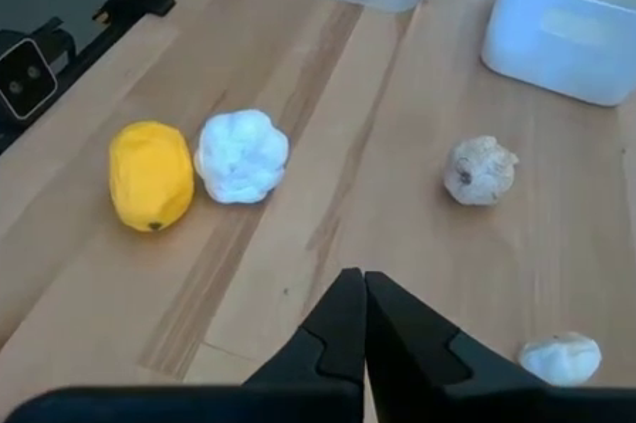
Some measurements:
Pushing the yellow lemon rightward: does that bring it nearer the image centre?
yes
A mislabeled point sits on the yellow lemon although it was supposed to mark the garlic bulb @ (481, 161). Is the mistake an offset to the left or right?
left
